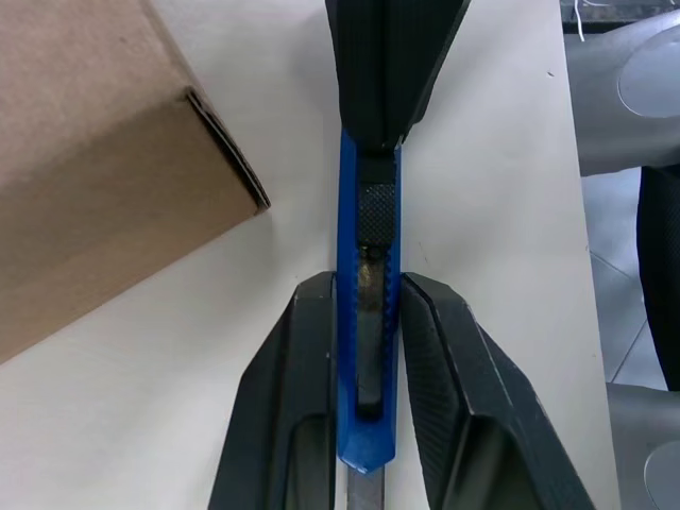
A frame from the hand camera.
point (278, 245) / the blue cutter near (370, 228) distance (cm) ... 2.3
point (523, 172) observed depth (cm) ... 11.1
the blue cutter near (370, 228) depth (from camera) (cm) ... 9.6
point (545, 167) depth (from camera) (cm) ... 11.1
